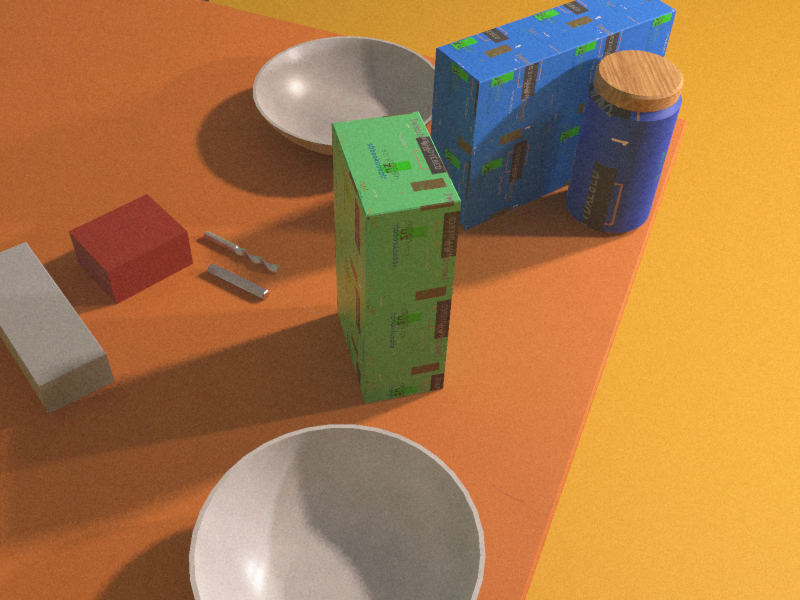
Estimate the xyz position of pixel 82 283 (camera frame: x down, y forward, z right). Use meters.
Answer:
(-0.013, 0.765, -0.258)

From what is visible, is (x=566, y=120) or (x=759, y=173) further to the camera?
(x=759, y=173)

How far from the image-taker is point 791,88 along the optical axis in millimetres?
2270

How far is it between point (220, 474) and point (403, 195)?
233mm

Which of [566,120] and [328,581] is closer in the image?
[328,581]

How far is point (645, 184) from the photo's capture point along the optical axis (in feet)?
2.56

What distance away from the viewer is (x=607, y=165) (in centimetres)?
76.8

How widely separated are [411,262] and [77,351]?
10.16 inches

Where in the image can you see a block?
(47, 333)

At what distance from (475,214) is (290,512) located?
324 mm

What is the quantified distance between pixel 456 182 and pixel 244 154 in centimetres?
21.6

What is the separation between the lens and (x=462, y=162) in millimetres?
777

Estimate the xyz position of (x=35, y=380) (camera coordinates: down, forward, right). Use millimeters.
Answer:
(56, 655, -253)

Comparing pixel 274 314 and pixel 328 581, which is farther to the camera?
pixel 274 314

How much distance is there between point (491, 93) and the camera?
726mm

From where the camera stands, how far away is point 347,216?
2.033ft

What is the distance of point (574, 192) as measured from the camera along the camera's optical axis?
81.5 centimetres

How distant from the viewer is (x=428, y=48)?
235.0 centimetres
